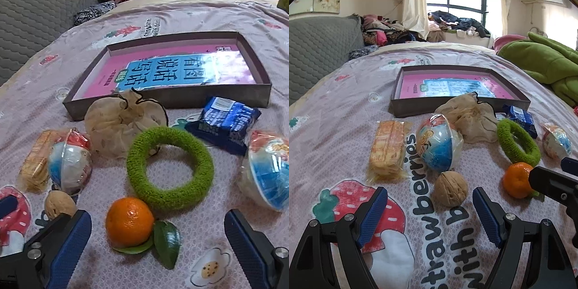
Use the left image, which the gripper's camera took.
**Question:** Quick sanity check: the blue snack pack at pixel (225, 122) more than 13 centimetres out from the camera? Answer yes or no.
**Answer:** Yes.

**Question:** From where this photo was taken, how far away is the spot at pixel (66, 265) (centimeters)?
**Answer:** In camera coordinates, the spot at pixel (66, 265) has a depth of 7.5 centimetres.

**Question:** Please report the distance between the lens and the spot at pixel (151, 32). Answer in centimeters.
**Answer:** The spot at pixel (151, 32) has a depth from the camera of 50.0 centimetres.

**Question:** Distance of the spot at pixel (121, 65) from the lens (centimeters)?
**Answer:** The z-distance from the camera to the spot at pixel (121, 65) is 39.0 centimetres.

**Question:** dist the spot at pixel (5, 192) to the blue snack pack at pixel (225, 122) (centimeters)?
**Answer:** Taking depth into account, the spot at pixel (5, 192) and the blue snack pack at pixel (225, 122) are 28.6 centimetres apart.

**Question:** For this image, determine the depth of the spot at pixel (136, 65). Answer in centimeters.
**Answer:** From the lens, the spot at pixel (136, 65) is about 37.2 centimetres away.

